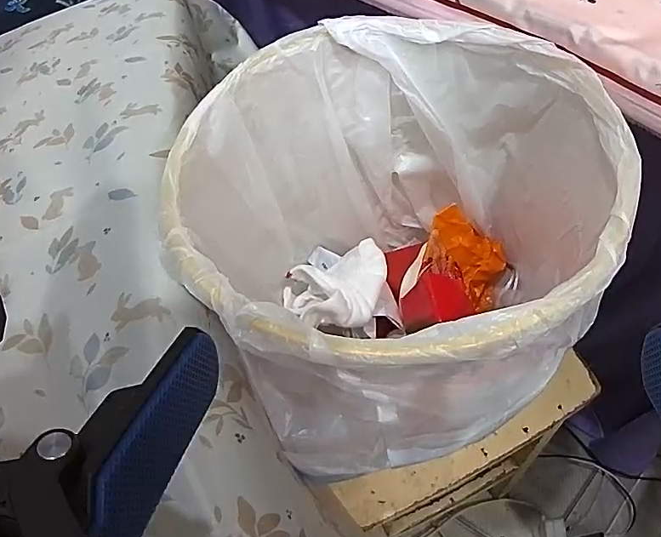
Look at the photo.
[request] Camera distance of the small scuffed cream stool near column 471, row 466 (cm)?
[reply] 39.7
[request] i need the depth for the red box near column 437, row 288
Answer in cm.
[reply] 33.5
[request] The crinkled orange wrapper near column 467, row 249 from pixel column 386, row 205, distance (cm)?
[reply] 7.8
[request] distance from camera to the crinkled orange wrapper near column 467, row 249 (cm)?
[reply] 41.1
